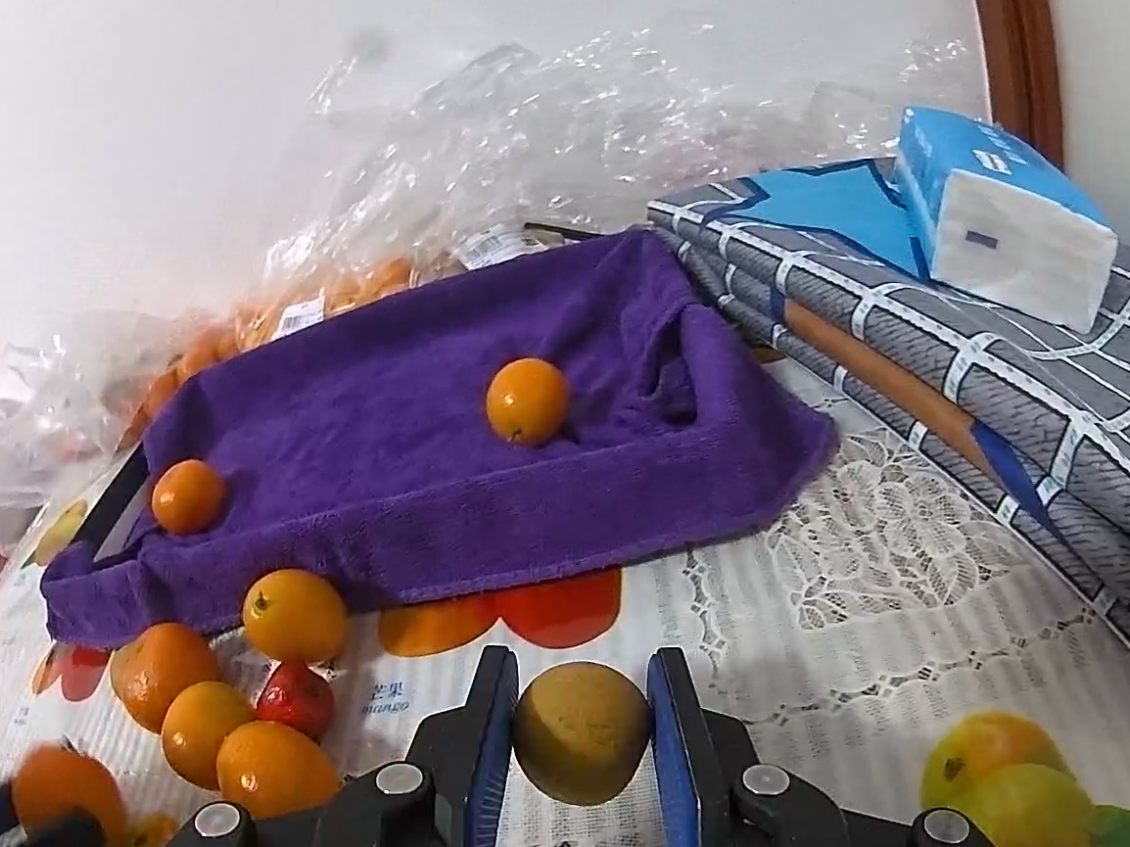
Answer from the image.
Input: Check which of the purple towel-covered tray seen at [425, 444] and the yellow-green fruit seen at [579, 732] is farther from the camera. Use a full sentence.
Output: Comparing how far the purple towel-covered tray seen at [425, 444] and the yellow-green fruit seen at [579, 732] are from the camera, the farther is the purple towel-covered tray.
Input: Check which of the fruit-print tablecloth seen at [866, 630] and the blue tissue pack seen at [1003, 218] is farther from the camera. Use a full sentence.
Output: Comparing how far the fruit-print tablecloth seen at [866, 630] and the blue tissue pack seen at [1003, 218] are from the camera, the farther is the blue tissue pack.
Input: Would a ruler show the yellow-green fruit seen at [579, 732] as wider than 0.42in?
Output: Yes.
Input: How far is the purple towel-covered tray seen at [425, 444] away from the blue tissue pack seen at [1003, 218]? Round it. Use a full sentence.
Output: Measured point to point, the purple towel-covered tray seen at [425, 444] and the blue tissue pack seen at [1003, 218] are 11in apart.
